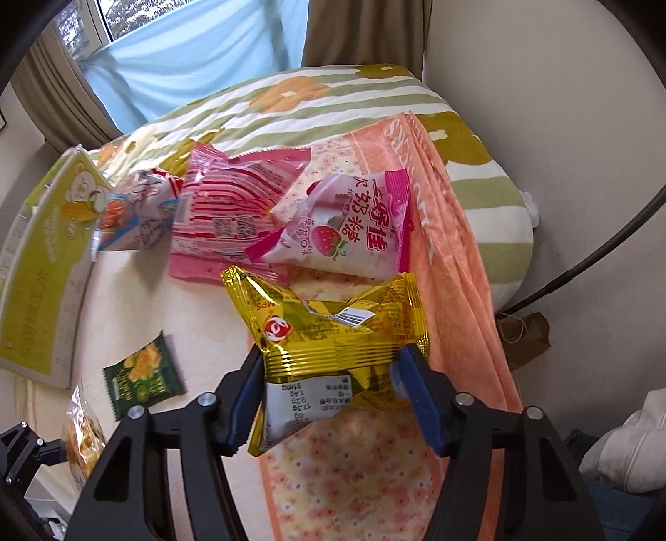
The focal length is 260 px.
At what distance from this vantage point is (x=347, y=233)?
160 millimetres

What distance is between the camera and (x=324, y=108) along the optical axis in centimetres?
61.7

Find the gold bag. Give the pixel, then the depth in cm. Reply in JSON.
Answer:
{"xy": [329, 341], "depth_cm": 10.4}

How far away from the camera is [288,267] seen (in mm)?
182

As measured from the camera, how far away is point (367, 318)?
11.7 centimetres

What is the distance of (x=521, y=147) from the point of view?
0.500 metres

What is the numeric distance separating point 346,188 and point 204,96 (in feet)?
3.648

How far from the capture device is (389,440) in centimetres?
13.3

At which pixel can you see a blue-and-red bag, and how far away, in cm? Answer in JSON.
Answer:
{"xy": [137, 217], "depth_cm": 16.8}

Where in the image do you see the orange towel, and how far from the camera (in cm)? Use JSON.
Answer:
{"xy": [450, 258], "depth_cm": 13.1}

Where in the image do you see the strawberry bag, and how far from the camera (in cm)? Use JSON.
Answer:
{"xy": [346, 233], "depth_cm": 16.0}

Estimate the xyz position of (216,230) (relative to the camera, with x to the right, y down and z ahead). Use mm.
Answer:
(-78, -35, 156)

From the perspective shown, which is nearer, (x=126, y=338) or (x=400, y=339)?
(x=400, y=339)

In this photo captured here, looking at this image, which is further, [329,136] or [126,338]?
[329,136]

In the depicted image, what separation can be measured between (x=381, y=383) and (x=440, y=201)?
0.120 m

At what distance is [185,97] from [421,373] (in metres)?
1.583

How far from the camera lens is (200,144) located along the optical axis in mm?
180

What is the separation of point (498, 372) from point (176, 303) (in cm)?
22.8

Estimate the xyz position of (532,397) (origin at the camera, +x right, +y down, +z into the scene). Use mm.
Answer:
(649, 374, 574)

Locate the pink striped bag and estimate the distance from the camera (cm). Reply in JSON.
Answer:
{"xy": [229, 208], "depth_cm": 15.3}

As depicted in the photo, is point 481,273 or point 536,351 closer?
point 481,273

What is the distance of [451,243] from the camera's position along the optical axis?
136mm
